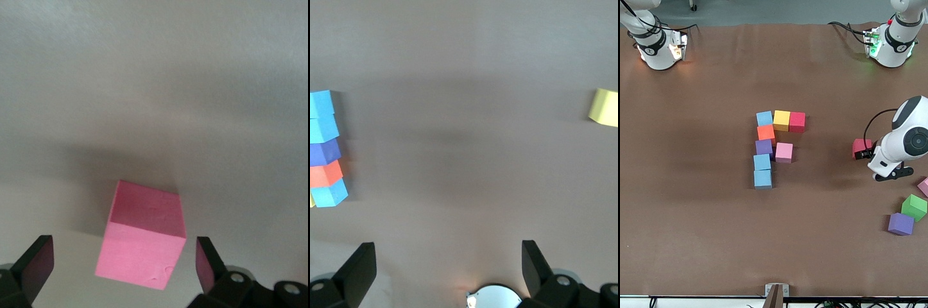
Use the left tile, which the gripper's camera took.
The estimated width of the red block seen at x=144, y=237 is 0.06 m.
The red block seen at x=144, y=237 has a depth from the camera of 0.18 m.
